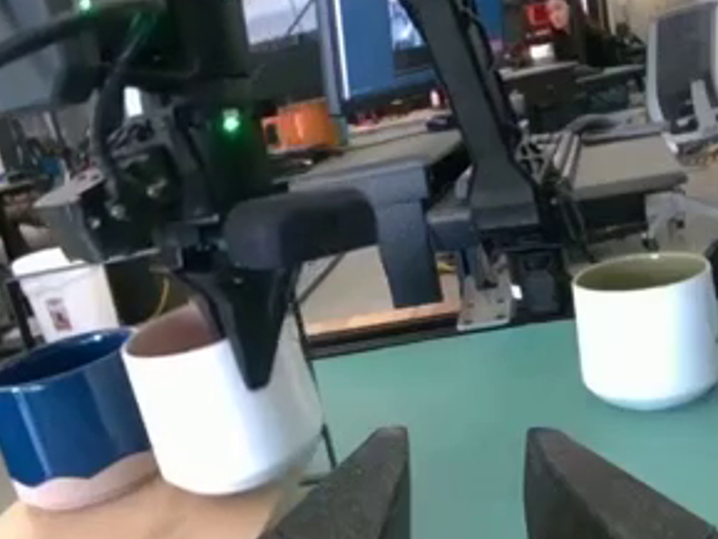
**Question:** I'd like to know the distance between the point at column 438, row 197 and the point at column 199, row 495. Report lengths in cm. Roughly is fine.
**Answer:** 81 centimetres.

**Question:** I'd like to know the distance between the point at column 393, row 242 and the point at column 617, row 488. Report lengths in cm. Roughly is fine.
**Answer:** 114 centimetres.

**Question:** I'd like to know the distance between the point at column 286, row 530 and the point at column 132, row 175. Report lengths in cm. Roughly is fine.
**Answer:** 32 centimetres.

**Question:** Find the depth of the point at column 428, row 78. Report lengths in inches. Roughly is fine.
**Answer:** 45 inches.

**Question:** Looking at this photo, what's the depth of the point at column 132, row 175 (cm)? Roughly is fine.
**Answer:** 37 centimetres.

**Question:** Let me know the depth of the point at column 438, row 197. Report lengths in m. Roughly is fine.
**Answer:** 1.22 metres.

